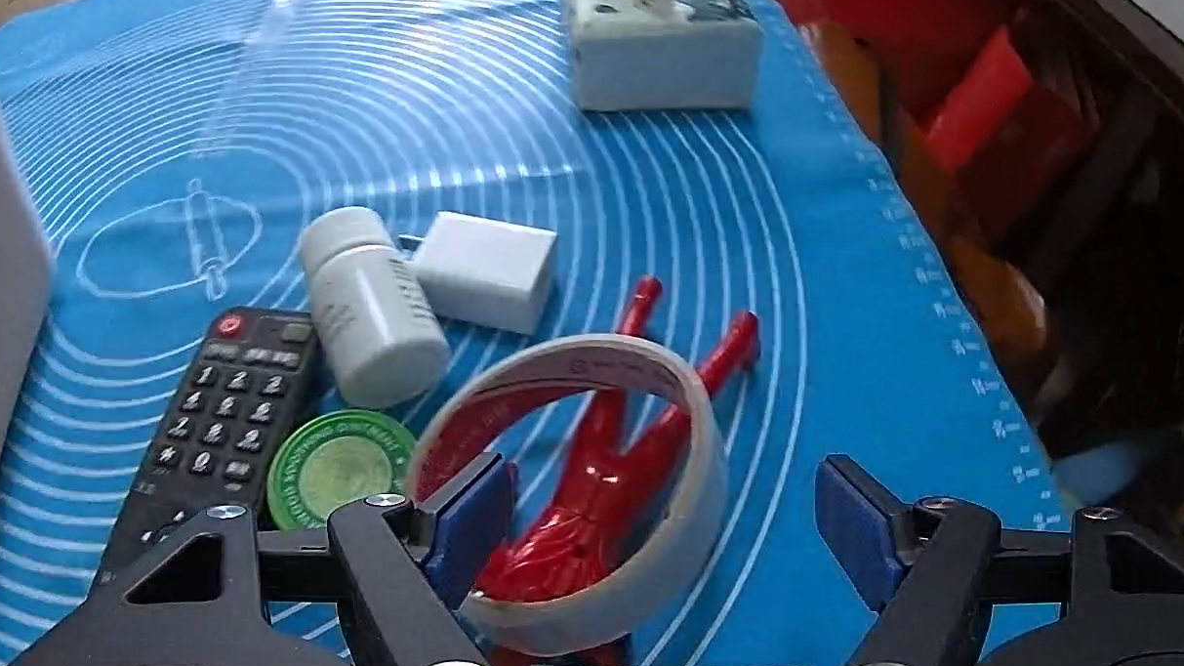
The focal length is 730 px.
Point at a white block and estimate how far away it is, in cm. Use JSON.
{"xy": [489, 267], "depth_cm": 24.7}
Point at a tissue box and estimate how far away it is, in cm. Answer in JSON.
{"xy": [665, 27], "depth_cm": 32.5}
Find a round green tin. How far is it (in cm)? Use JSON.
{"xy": [343, 467], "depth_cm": 19.1}
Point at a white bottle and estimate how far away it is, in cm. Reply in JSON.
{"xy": [372, 306], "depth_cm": 20.7}
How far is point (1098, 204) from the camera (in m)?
0.63
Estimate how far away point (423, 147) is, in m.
0.33
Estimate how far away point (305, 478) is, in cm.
18.5
